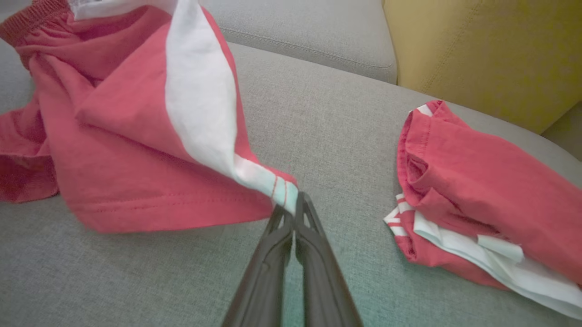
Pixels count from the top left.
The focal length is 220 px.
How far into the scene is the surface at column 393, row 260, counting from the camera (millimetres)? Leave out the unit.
149
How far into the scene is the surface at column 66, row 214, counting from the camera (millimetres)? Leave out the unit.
137
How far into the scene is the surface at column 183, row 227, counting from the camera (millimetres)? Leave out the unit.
111
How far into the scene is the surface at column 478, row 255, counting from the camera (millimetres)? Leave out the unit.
142
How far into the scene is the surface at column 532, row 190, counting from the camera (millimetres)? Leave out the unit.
170
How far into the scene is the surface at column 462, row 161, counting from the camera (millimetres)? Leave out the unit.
184
